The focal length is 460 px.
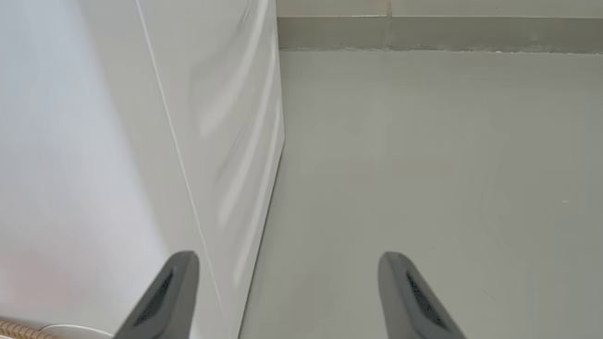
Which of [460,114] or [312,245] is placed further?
[460,114]

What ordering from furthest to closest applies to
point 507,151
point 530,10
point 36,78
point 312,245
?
1. point 530,10
2. point 507,151
3. point 312,245
4. point 36,78

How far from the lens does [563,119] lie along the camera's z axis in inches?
32.62

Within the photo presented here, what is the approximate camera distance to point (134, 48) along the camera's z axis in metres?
0.24

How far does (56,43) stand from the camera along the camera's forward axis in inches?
7.83

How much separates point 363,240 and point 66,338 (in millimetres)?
387

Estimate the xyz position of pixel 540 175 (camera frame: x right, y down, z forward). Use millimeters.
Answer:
(364, 11, 714)

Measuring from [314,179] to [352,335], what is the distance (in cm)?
28.1

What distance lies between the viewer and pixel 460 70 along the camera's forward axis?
98.1 cm

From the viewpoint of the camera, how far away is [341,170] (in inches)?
29.08

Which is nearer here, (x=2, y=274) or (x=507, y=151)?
(x=2, y=274)

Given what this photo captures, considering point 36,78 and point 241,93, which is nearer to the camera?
point 36,78

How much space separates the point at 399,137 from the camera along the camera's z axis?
31.84 inches

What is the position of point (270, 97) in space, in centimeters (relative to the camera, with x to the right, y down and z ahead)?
(-4.3, -9.7, 63.9)

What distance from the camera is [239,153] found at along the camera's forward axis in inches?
18.41

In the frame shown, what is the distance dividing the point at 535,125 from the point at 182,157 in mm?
709

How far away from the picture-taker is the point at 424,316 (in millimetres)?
87

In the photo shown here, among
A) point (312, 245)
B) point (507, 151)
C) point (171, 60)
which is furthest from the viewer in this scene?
point (507, 151)

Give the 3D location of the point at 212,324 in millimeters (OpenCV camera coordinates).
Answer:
(-79, 138, 384)

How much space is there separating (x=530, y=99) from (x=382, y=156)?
0.33 metres

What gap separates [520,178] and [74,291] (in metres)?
0.64

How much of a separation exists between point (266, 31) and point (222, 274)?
328mm

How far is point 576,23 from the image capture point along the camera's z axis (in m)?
0.97
